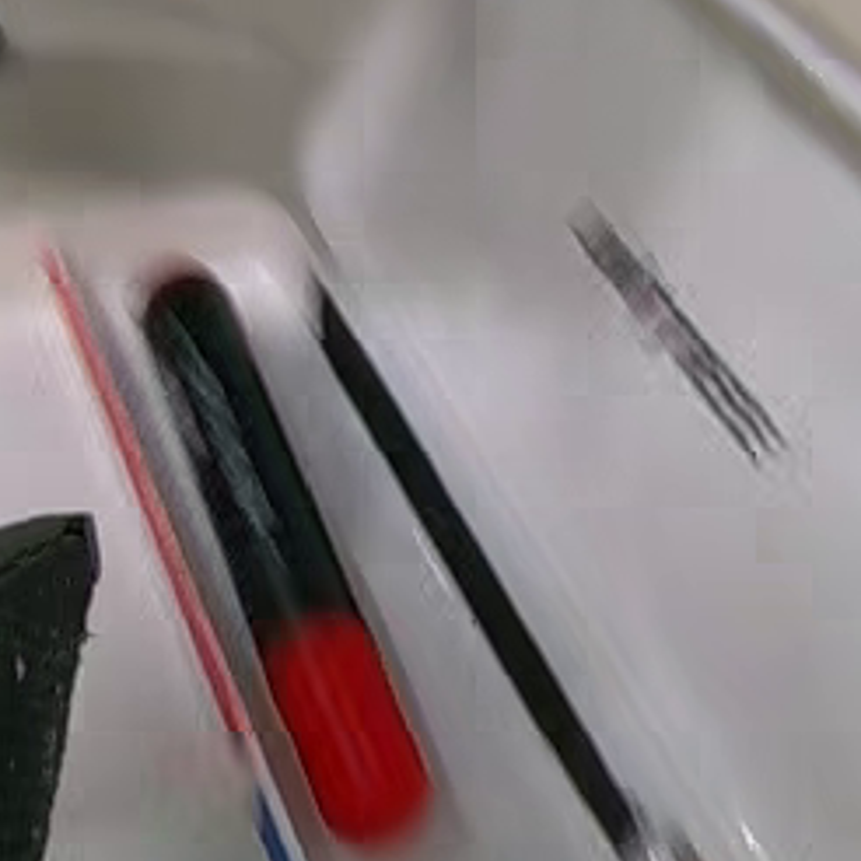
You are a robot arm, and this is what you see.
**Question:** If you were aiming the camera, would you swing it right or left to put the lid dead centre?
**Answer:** right

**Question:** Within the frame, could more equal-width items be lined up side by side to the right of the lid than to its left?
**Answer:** no

